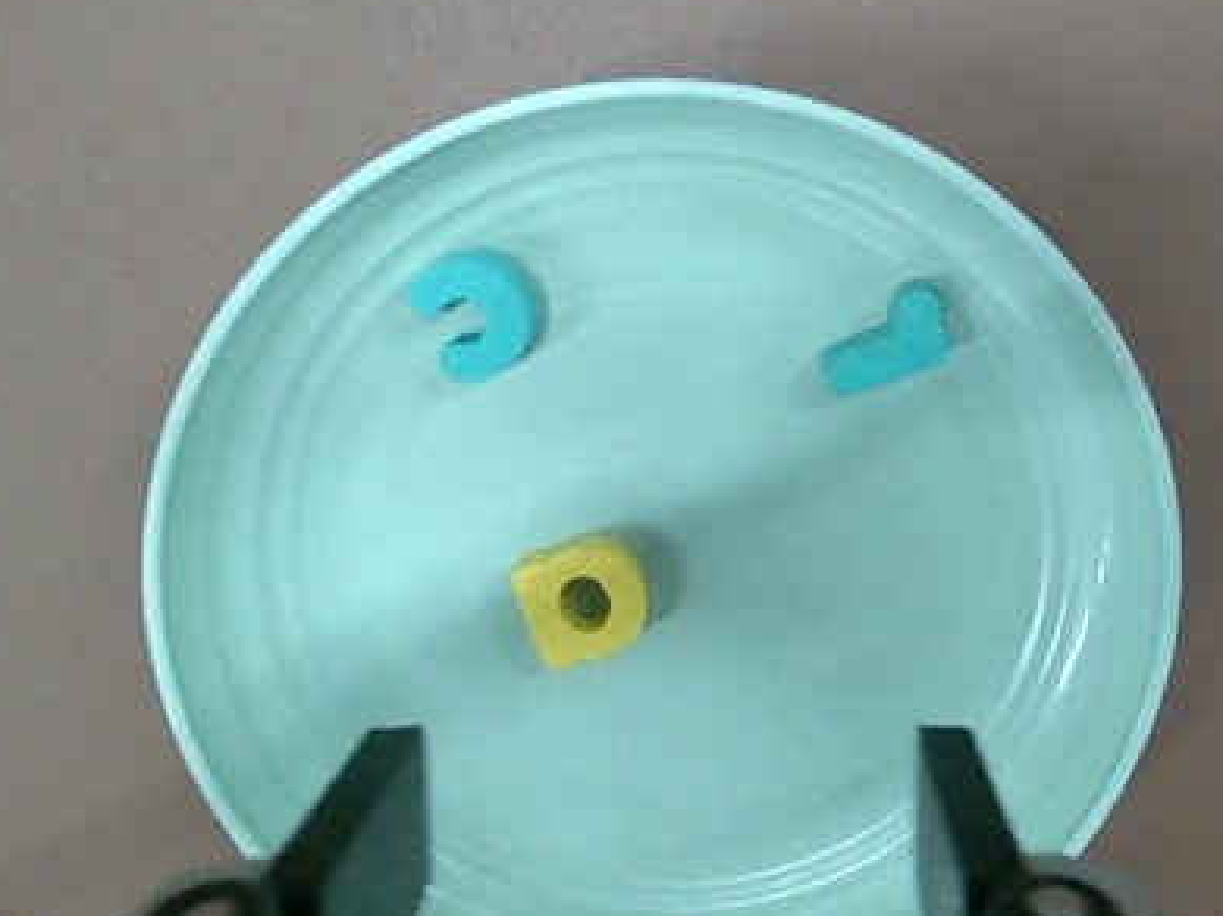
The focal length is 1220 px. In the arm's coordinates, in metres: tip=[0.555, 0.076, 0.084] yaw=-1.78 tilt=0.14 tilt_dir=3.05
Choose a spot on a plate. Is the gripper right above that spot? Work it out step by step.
Plate: at (669, 823)
Where the gripper would land: (688, 528)
Error right in the picture ≈ -0.006 m
Error up in the picture ≈ -0.066 m
Picture right, in the arm's axes = (cos(yaw), sin(yaw)) = (cos(-1.78), sin(-1.78)) = (-0.208, -0.978)
Picture up, in the arm's axes = (-sin(yaw), cos(yaw)) = (0.978, -0.208)
Move = error right × picture right + error up × picture up = -0.006 × (-0.208, -0.978) + (-0.066) × (0.978, -0.208) = (-0.063, 0.020) m
New position = tip + move = (0.555, 0.076) + (-0.063, 0.020) = (0.492, 0.096) m
Distance to move = √((-0.063)² + 0.020²) = 0.066 m
Lined up (within 0.02 m)? 0.066 ≥ 0.02, so no
